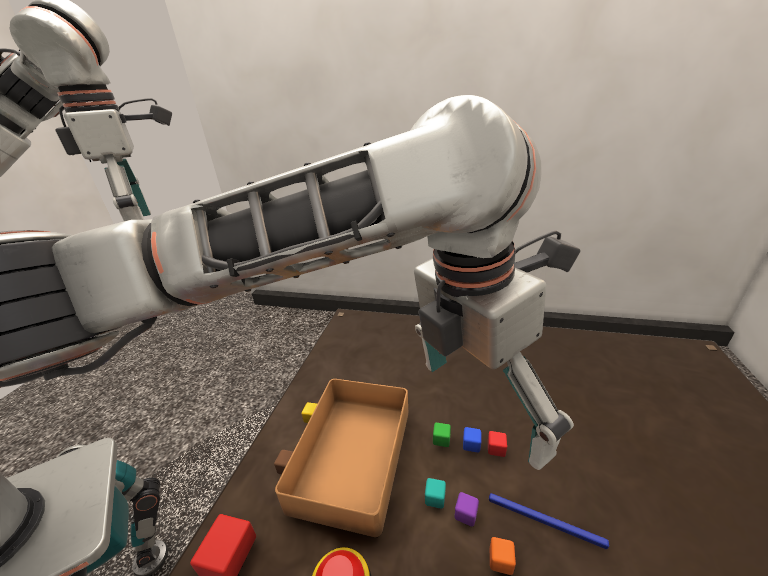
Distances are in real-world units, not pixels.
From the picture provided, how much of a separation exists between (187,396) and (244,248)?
5.953ft

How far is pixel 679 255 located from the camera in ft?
5.538

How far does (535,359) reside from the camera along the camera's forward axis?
2.459 feet

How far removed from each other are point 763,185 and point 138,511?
2616 millimetres

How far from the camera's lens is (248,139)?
1.911 metres

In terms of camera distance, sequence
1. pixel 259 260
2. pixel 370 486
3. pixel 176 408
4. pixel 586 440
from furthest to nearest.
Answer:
pixel 176 408 → pixel 586 440 → pixel 370 486 → pixel 259 260

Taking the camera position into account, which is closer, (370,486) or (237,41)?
(370,486)

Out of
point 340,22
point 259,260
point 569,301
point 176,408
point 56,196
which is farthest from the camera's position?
point 56,196

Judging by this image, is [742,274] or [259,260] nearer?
[259,260]

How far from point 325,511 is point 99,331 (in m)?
0.367

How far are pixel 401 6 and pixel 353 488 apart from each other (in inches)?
69.59

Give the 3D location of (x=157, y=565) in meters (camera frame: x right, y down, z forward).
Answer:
(-0.710, 0.869, 1.080)

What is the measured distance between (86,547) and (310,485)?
495 millimetres

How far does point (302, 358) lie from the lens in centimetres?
191.7

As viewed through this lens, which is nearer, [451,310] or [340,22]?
[451,310]

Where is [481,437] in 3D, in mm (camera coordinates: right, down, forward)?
(168, 257, 593)

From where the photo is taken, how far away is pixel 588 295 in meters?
1.898

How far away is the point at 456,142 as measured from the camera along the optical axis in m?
0.211

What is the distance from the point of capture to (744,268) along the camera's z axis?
1649 mm

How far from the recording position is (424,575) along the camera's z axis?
43.1 centimetres

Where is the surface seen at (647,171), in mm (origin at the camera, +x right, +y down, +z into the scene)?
(1181, -522, 1546)

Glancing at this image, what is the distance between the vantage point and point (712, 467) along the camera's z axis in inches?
20.66

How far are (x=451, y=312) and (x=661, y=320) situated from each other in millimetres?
2161
